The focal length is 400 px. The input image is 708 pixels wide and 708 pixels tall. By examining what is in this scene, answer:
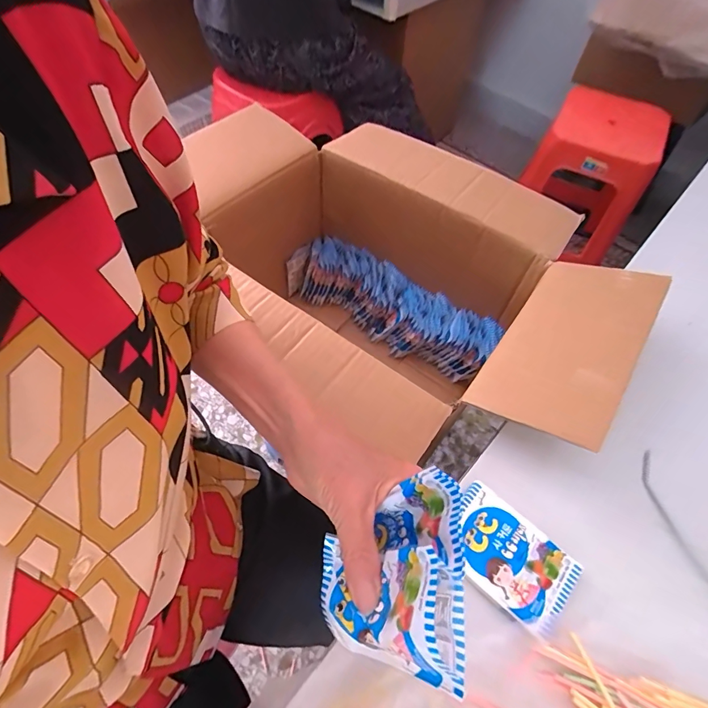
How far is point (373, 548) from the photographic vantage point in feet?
0.761

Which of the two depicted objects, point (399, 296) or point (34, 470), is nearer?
point (34, 470)

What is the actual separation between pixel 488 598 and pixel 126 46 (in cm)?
42.9

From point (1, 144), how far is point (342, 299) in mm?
606

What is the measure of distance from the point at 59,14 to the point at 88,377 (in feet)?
0.512

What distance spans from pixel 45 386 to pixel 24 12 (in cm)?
15.1

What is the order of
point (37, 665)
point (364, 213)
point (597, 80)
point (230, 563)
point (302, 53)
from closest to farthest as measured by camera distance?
1. point (37, 665)
2. point (230, 563)
3. point (364, 213)
4. point (302, 53)
5. point (597, 80)

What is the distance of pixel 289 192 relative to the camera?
64.9 centimetres

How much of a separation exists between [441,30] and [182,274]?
901 millimetres

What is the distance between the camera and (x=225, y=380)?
0.328m

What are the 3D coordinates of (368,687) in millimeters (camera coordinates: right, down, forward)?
(10, 225, 273)

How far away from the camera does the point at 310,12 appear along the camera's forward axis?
0.832 m

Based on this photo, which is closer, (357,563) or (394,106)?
(357,563)

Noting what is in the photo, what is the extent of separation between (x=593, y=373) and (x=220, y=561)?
391 millimetres

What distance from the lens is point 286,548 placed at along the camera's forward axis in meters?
0.448

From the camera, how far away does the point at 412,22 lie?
0.913 metres

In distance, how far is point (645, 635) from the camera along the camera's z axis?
30.3 centimetres

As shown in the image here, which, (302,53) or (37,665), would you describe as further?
(302,53)

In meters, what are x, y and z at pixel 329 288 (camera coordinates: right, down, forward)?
(-0.045, -0.119, 0.737)

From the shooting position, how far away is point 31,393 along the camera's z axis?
0.597 feet

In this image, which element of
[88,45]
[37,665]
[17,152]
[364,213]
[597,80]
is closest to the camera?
[17,152]

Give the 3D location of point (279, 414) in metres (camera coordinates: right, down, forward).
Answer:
(-0.054, 0.044, 0.291)

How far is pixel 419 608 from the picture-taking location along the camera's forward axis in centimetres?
18.2
